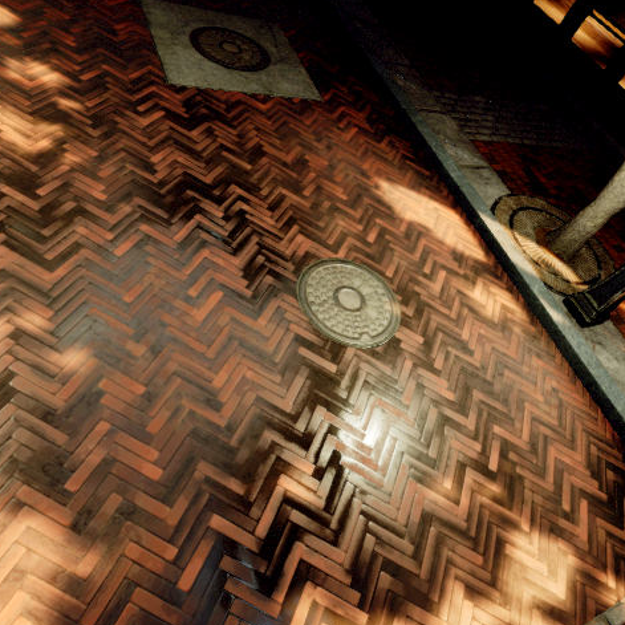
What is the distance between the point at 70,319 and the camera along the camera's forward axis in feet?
10.1

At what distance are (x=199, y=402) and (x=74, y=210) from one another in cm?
205

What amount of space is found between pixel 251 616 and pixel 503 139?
282 inches

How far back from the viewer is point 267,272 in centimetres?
393

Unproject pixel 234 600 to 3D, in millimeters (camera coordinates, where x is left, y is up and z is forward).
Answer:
(457, -1684, 2348)

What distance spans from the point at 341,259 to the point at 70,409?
2.72 metres

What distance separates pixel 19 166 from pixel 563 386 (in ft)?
17.9

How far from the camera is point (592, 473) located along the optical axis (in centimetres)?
372

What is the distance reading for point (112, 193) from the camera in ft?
12.9

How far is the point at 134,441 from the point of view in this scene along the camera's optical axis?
2.71 m

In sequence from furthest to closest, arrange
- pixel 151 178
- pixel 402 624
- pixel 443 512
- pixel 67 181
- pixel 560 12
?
pixel 560 12, pixel 151 178, pixel 67 181, pixel 443 512, pixel 402 624

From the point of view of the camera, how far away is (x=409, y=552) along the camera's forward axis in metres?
2.81

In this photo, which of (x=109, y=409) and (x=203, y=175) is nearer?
(x=109, y=409)

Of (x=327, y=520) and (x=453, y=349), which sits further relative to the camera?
(x=453, y=349)

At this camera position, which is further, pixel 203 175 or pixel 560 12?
pixel 560 12

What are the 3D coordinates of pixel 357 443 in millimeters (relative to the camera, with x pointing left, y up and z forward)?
(-345, -1014, 3182)

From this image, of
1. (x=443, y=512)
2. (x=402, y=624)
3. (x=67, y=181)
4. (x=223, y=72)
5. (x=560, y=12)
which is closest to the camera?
(x=402, y=624)

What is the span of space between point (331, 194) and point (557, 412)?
325 centimetres

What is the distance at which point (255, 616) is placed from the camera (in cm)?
233

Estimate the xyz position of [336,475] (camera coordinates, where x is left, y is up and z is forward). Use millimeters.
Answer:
(-173, -1187, 2985)

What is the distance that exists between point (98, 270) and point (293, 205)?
2085 millimetres

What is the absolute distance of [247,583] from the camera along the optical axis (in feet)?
7.94

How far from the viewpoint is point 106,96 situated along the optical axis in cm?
470
